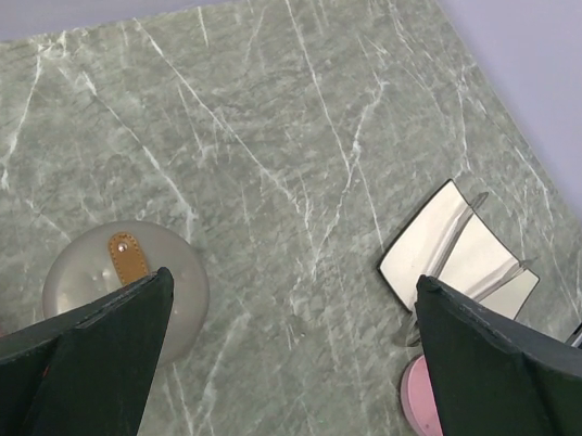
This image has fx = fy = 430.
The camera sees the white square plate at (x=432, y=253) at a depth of 0.59 metres.
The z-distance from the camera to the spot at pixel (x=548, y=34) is 0.73 metres.
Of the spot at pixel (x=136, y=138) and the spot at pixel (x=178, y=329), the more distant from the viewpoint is the spot at pixel (x=136, y=138).
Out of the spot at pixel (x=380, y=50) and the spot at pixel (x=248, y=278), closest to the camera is the spot at pixel (x=248, y=278).
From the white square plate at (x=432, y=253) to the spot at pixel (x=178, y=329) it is 0.41 metres.
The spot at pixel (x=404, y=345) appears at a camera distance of 0.54 metres.
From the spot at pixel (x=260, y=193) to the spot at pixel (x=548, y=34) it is 0.61 metres.
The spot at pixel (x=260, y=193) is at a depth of 0.53 metres.
